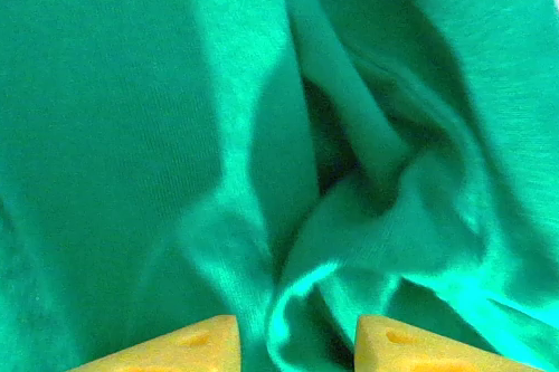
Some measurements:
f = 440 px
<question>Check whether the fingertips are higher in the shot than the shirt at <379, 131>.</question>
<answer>Nope</answer>
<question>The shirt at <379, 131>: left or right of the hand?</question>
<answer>right</answer>
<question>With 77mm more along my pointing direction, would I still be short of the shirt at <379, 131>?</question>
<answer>Nope</answer>
